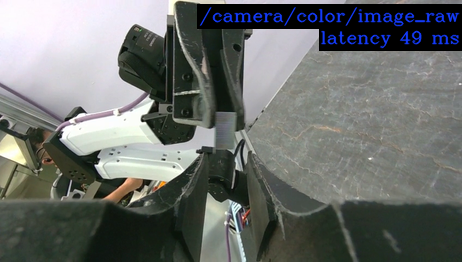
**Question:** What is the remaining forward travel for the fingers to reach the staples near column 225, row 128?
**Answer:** around 0.5 in

